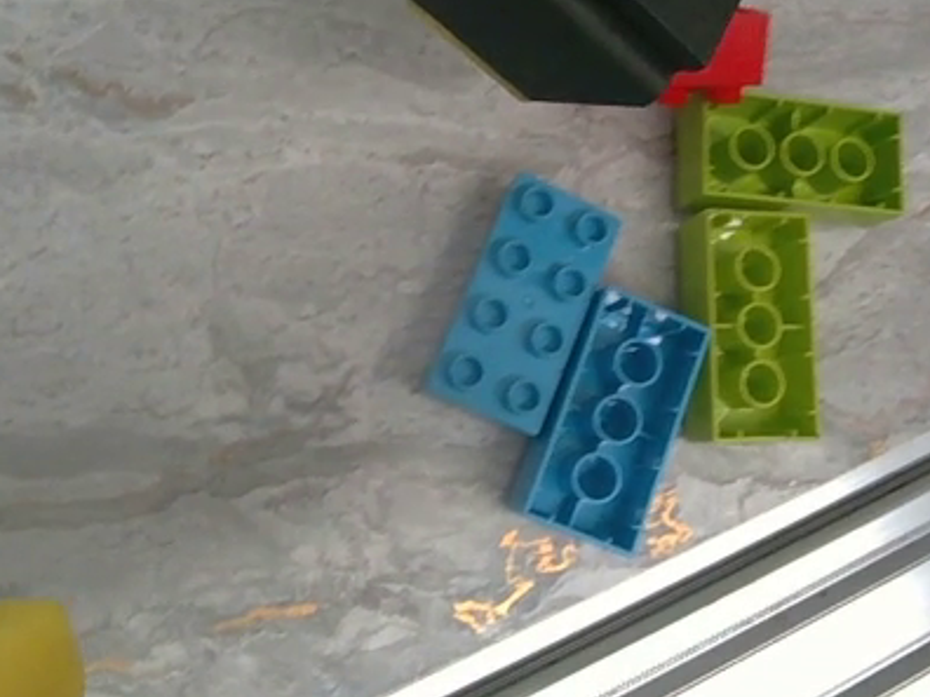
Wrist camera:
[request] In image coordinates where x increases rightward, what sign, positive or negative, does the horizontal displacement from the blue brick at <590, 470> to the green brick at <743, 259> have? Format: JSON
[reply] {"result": "positive"}
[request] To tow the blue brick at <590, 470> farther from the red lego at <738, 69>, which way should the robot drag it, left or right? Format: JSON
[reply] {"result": "left"}
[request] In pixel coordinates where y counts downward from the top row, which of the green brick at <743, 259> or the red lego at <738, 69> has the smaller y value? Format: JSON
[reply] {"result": "the red lego"}
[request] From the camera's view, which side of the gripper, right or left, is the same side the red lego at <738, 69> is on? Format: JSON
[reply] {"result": "right"}
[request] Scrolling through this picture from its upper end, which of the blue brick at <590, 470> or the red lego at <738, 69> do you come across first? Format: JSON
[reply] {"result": "the red lego"}
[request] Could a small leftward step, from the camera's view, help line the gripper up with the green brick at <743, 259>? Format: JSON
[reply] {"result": "no"}
